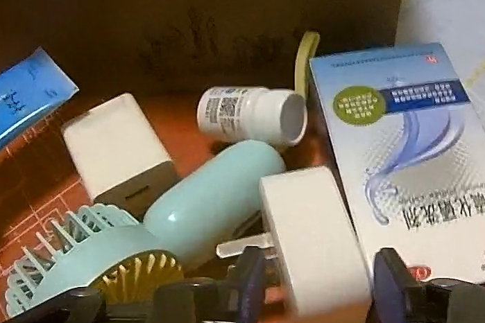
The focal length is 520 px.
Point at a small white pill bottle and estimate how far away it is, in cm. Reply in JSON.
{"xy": [251, 114], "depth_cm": 22.7}
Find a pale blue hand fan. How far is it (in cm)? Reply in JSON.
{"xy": [209, 204], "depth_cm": 19.5}
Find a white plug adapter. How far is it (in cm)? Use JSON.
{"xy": [313, 246], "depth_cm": 17.0}
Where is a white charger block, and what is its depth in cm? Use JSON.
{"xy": [119, 152], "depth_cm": 21.9}
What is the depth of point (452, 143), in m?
0.204
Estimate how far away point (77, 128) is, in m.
0.228
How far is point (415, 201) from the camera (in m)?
0.188
